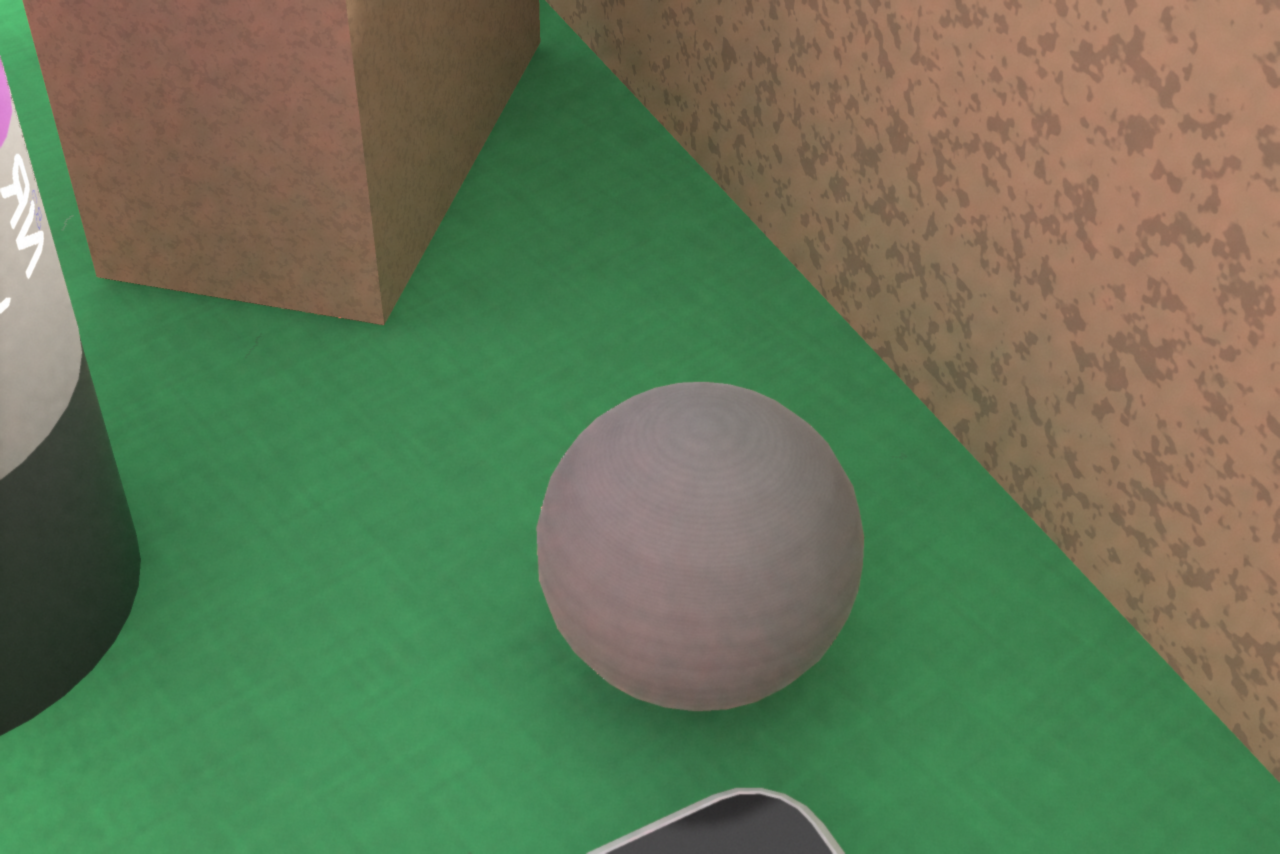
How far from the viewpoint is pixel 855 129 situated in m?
0.26

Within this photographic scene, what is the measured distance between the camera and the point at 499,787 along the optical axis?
210mm

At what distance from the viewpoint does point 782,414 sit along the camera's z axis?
205 millimetres

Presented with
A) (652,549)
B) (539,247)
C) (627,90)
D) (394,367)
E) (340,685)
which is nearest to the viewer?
(652,549)

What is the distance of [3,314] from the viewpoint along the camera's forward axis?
0.606 feet

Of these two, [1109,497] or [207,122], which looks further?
[207,122]

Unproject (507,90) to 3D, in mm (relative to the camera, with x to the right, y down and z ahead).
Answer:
(-27, -68, 327)

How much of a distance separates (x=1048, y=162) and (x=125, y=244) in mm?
156

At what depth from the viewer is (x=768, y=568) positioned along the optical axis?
7.57 inches

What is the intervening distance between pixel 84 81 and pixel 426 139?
0.188 feet

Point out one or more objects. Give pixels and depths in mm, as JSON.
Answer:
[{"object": "ball", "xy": [700, 546], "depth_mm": 191}]

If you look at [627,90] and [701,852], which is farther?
[627,90]

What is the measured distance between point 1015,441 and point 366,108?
4.41 inches

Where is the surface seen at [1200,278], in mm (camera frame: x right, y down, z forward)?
(68, -18, 197)

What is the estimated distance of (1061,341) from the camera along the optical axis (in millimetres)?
226

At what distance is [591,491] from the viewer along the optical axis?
19.8 cm

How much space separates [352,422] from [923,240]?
9.5 cm

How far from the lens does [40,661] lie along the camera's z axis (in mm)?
212
